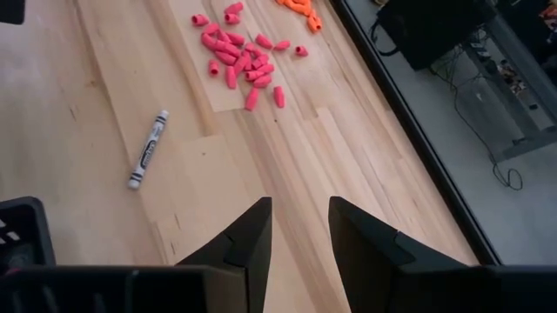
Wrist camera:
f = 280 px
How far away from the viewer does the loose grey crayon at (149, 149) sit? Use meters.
0.250
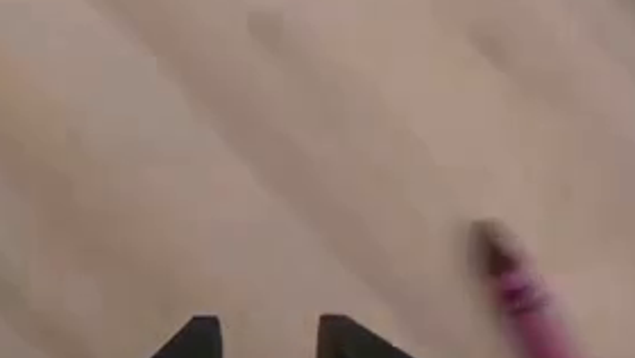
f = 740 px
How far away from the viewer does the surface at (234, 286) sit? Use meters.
0.149
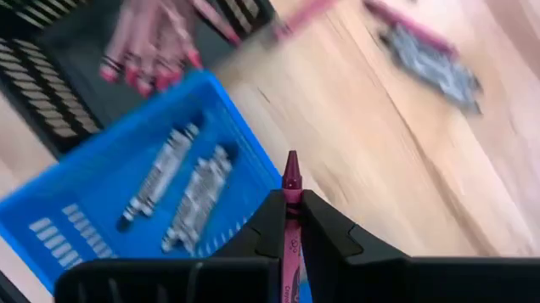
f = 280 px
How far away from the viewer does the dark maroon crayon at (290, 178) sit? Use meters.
0.103
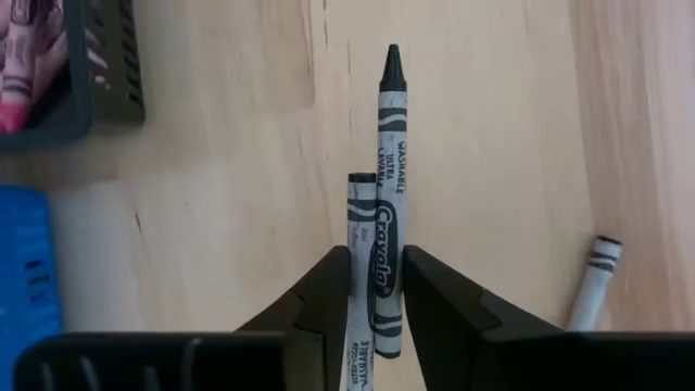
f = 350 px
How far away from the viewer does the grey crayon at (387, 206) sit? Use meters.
0.097
